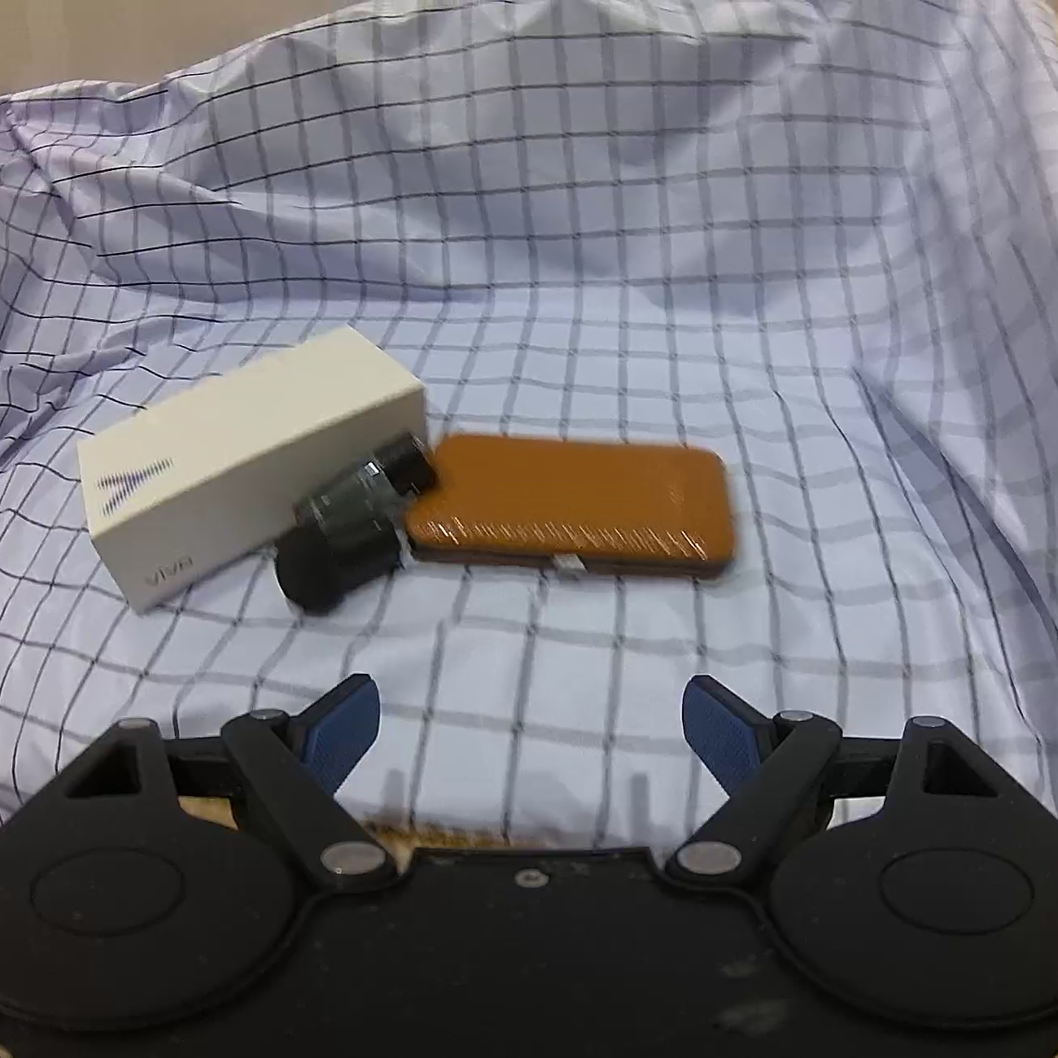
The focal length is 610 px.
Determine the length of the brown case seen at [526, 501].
Measured along its longest side, the brown case seen at [526, 501] is about 14.2 cm.
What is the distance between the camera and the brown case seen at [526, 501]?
The camera sees the brown case seen at [526, 501] at a depth of 27.4 cm.
